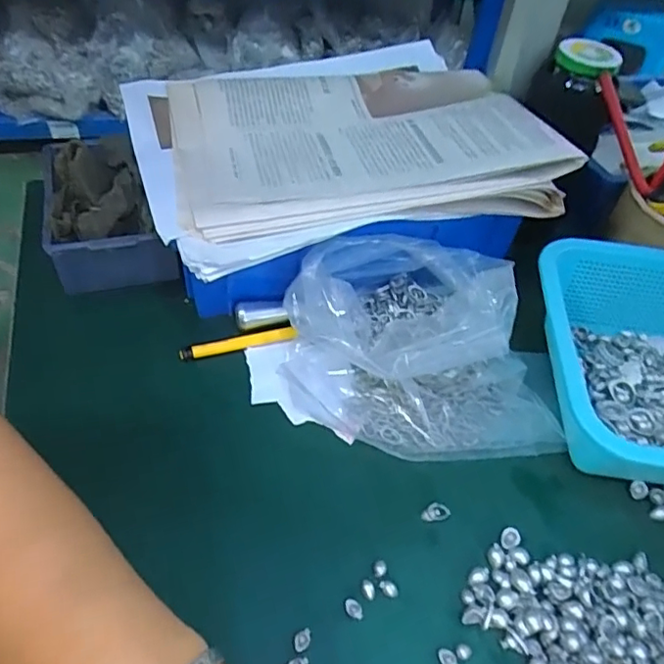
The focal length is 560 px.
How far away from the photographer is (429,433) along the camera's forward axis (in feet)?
1.250

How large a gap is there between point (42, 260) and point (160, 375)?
15.4cm

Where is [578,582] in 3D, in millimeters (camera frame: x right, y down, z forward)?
(142, 144, 321)

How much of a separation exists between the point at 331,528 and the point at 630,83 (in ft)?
1.905

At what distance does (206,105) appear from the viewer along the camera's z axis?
0.453m

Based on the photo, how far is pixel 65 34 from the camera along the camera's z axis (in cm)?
240.1

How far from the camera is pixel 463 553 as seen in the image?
13.13 inches

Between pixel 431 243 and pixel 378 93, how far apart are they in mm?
146

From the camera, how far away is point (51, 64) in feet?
7.960

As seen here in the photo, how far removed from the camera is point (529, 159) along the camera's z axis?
382mm

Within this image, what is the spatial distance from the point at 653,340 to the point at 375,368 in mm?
251

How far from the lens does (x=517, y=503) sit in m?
0.361

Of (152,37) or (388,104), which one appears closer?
(388,104)

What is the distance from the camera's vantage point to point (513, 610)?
0.310m

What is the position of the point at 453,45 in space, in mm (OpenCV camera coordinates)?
(369, -868, 1688)

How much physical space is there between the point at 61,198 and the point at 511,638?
0.449m

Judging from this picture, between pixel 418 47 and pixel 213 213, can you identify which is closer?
pixel 213 213

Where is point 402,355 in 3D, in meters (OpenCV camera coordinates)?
(0.044, 0.014, 0.350)

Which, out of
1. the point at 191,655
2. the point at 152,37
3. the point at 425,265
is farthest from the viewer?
the point at 152,37

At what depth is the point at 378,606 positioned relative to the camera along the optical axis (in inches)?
12.20

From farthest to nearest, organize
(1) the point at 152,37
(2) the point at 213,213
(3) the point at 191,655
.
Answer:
(1) the point at 152,37 > (2) the point at 213,213 > (3) the point at 191,655

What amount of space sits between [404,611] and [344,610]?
34 mm

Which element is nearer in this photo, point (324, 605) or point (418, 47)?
point (324, 605)
